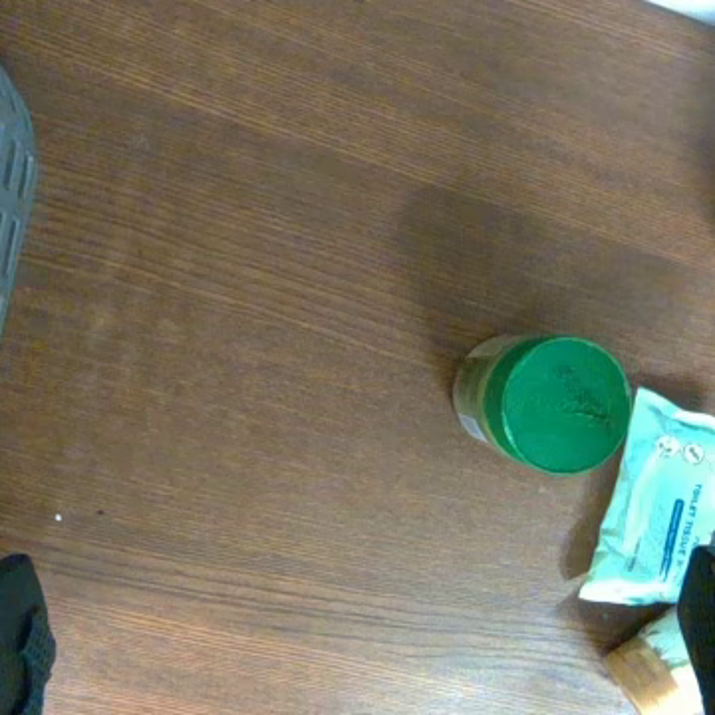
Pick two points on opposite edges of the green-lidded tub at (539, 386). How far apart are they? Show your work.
Actual size ≈ 6.4 cm
Edge pixels: (542, 336), (542, 469)
Size in the image = 469 - 336 = 133 px
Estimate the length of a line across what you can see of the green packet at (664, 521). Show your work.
Actual size ≈ 12.2 cm
Edge pixels: (631, 603), (708, 416)
Size in the image = sqrt((708 - 631)^2 + (603 - 416)^2) = 202 px
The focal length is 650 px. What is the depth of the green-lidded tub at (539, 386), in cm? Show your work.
Distance from the camera = focal length * actual size / size in the image = 650 * 6.4 / 133 = 31.3 cm
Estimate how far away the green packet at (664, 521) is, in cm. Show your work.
Distance from the camera = focal length * actual size / size in the image = 650 * 12.2 / 202 = 39.3 cm
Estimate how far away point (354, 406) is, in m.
0.375
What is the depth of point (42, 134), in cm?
34.5
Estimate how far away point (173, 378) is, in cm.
35.9
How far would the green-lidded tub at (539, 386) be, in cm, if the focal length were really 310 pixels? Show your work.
Distance from the camera = focal length * actual size / size in the image = 310 * 6.4 / 133 = 14.9 cm
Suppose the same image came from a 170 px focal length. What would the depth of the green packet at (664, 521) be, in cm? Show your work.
Distance from the camera = focal length * actual size / size in the image = 170 * 12.2 / 202 = 10.3 cm
